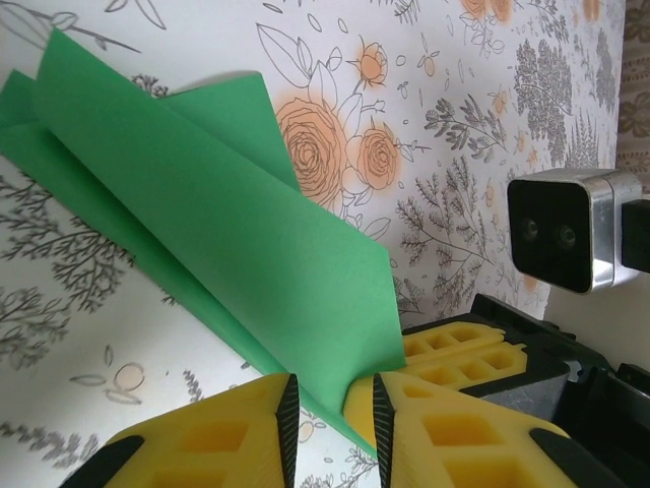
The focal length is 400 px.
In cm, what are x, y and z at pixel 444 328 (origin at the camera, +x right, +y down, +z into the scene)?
(4.7, 3.4, 15.9)

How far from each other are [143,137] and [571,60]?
433 millimetres

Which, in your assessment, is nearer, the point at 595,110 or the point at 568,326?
the point at 568,326

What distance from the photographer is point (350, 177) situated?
0.16 meters

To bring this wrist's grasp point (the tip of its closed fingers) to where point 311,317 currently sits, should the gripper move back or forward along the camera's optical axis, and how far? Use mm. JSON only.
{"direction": "forward", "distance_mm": 24}

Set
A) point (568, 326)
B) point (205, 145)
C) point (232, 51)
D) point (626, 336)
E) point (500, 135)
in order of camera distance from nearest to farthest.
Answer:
point (205, 145) → point (232, 51) → point (626, 336) → point (568, 326) → point (500, 135)

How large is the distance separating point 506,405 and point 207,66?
0.13m

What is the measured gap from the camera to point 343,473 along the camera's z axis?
16.8 cm

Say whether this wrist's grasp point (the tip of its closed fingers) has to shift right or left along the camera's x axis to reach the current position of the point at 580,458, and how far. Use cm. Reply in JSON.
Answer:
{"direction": "right", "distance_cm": 3.4}

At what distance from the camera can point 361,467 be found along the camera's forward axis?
0.578ft

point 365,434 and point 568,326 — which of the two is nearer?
point 365,434

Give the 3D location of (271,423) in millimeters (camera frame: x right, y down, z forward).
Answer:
(-10, 31, 67)

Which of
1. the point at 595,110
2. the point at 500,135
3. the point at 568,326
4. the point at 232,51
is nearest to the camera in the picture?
the point at 232,51

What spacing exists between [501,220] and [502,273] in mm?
39

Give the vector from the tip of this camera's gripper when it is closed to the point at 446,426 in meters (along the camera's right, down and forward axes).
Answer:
(0.019, -0.002, -0.023)

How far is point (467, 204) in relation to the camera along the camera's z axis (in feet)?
0.78

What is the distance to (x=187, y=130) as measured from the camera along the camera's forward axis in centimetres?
9.4

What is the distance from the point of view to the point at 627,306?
14.1 cm

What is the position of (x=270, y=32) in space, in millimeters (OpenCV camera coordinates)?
(-19, -70, 129)

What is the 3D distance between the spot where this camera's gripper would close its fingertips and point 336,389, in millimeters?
39

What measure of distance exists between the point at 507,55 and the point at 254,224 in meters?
0.25

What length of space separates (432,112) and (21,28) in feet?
0.56

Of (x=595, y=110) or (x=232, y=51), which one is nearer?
(x=232, y=51)

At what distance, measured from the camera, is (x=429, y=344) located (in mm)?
155

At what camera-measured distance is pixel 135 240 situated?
0.10 m

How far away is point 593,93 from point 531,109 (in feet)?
0.72

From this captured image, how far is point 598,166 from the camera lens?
49.3 centimetres
